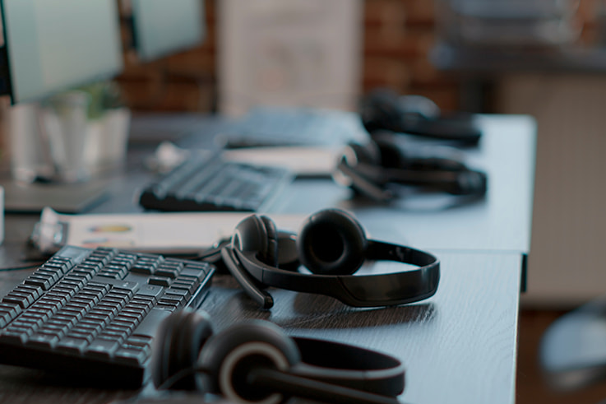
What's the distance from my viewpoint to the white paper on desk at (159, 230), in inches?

That's 58.9 inches.

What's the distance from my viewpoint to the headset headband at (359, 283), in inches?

That's 48.1 inches.

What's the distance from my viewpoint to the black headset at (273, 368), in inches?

That's 38.4 inches.

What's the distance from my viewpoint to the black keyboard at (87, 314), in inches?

That's 44.0 inches.

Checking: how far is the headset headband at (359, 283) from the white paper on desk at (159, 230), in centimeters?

My estimate is 33.2 centimeters.

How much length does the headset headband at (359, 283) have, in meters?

Around 0.172 meters long.

